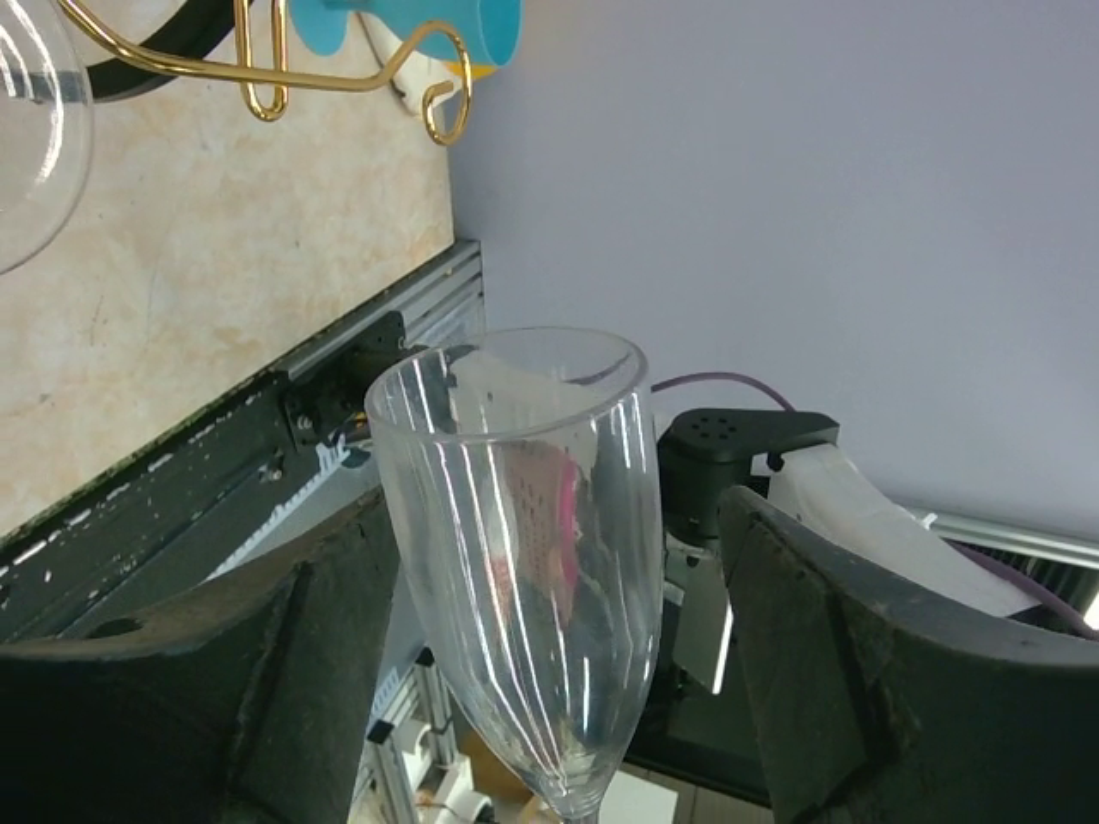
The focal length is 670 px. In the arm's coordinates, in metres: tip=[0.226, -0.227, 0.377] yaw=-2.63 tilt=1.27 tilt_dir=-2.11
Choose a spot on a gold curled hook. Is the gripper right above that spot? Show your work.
Gold curled hook: at (146, 59)
Spot straight below the gripper: left of the picture
Error right in the picture ≈ 0.012 m
Error up in the picture ≈ 0.094 m
Picture right, in the arm's axes = (cos(yaw), sin(yaw)) = (cos(-2.63), sin(-2.63)) = (-0.872, -0.490)
Picture up, in the arm's axes = (-sin(yaw), cos(yaw)) = (0.490, -0.872)
Move = error right × picture right + error up × picture up = 0.012 × (-0.872, -0.490) + 0.094 × (0.490, -0.872) = (0.036, -0.088) m
New position = tip + move = (0.226, -0.227) + (0.036, -0.088) = (0.262, -0.315) m
Length of the move = √(0.036² + (-0.088)²) = 0.095 m
Lined up (within 0.02 m)? 0.095 ≥ 0.02, so no
